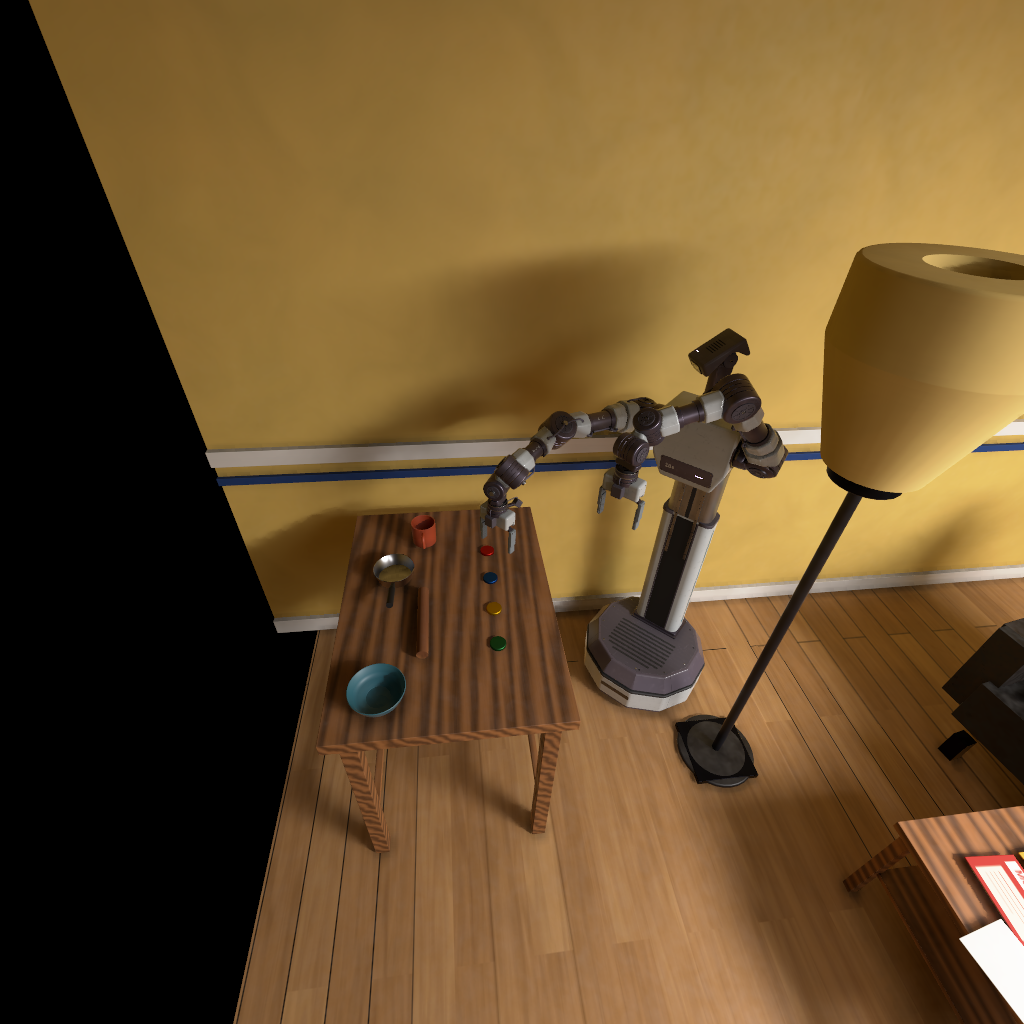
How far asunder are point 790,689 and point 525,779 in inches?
53.39

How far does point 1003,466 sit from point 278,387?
11.031 ft

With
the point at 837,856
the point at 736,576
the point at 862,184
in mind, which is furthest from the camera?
the point at 736,576

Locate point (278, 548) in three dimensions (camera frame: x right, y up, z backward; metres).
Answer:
(-1.060, -0.166, -2.352)

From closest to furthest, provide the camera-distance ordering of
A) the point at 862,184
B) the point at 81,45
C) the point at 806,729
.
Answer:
the point at 81,45
the point at 862,184
the point at 806,729

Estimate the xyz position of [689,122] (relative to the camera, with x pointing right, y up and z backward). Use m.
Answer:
(0.524, 1.150, -1.530)

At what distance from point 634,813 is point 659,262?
6.745 feet

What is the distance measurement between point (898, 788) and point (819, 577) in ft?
3.686

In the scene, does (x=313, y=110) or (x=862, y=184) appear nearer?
(x=313, y=110)

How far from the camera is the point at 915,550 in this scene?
2896 millimetres

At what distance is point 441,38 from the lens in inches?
53.27

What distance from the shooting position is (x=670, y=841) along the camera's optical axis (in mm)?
1966

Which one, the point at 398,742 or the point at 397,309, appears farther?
the point at 397,309

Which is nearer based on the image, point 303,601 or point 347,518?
point 347,518

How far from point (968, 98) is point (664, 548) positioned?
1.706 meters

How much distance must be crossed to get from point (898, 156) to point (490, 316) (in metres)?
1.391

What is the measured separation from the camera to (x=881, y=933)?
5.787ft

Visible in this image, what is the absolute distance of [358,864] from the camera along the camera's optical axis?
6.167 feet

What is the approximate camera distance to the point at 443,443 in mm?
2087

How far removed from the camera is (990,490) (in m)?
2.664

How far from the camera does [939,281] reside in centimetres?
92.7

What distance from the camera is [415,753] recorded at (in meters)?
2.201

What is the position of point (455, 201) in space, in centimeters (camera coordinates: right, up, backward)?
(-17.3, 95.0, -158.6)
